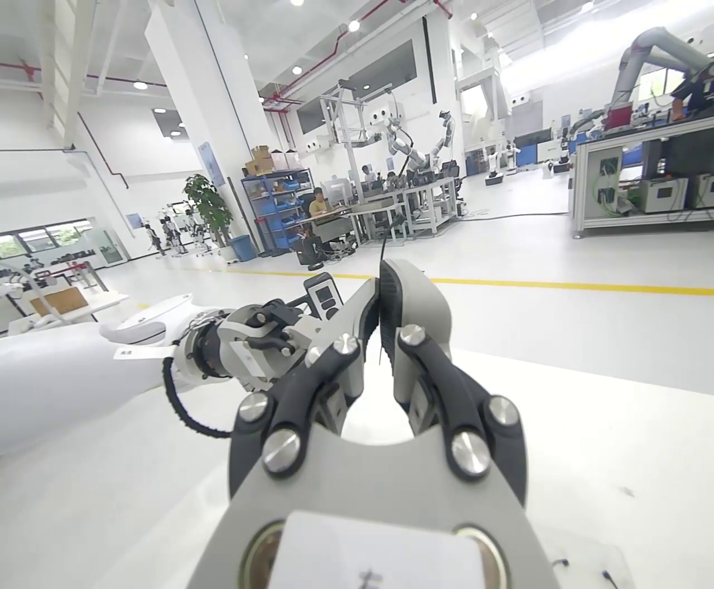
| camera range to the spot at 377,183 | 4.206 m |
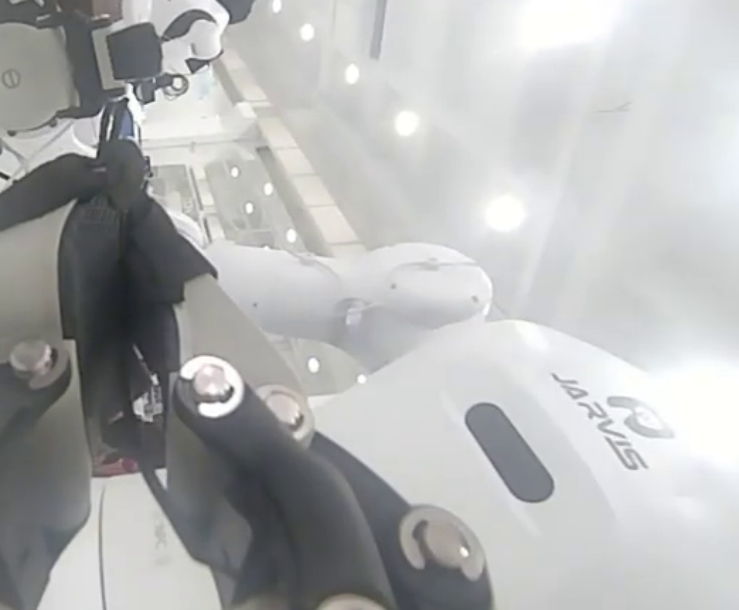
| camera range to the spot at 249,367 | 0.099 m |
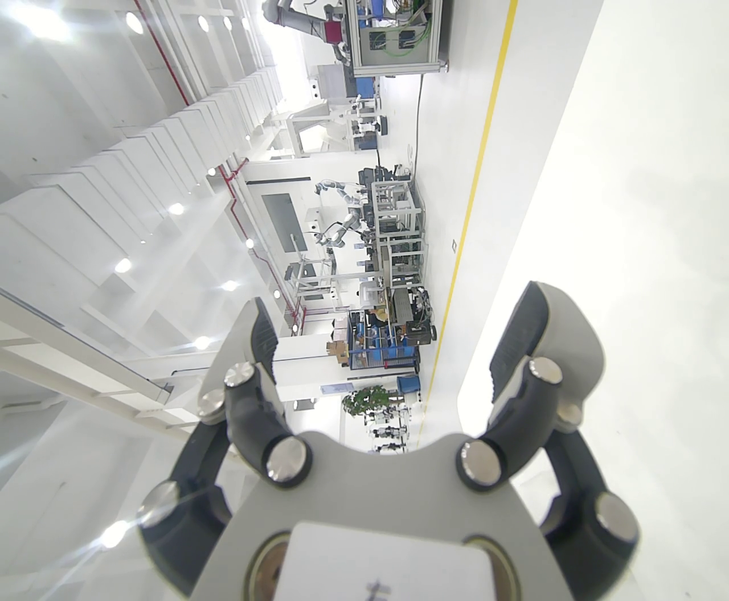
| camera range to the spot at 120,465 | 3.941 m |
